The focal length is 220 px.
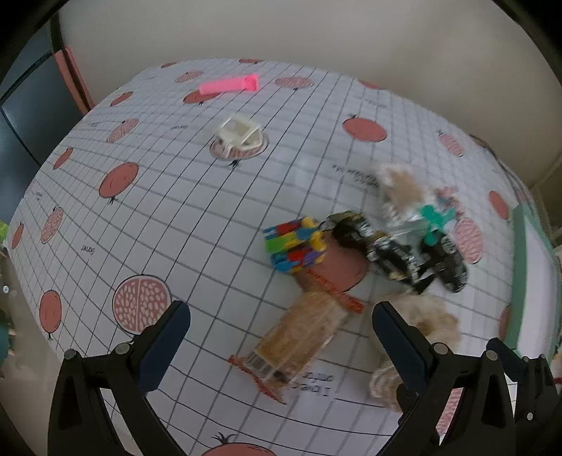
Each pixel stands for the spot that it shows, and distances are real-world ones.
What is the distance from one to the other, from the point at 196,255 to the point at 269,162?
14.5 centimetres

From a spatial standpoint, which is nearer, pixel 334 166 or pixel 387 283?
pixel 387 283

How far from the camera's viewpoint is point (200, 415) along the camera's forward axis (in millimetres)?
141

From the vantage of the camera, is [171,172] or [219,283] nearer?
[219,283]

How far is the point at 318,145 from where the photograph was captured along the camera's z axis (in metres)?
0.280

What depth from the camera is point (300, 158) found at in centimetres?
26.7

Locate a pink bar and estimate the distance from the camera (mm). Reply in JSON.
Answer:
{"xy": [228, 85], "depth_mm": 324}

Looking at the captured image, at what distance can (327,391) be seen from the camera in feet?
0.502

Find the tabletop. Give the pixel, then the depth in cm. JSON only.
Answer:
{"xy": [197, 218], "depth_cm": 22.5}

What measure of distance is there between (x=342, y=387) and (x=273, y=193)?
0.212 m

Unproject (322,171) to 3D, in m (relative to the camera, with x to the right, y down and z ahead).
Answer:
(0.053, -0.089, 0.260)

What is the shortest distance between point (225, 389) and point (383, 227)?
23.3 cm

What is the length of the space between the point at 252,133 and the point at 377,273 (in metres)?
0.222

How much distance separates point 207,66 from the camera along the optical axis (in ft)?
1.341

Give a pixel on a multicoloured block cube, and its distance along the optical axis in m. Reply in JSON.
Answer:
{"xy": [293, 246], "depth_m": 0.181}

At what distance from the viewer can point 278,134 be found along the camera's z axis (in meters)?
0.286

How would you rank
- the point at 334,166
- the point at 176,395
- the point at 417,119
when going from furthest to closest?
the point at 417,119
the point at 334,166
the point at 176,395

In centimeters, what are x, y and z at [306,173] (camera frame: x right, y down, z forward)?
(3.2, -8.4, 25.7)

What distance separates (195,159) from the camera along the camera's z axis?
0.261 metres

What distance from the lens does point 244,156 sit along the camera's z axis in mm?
264
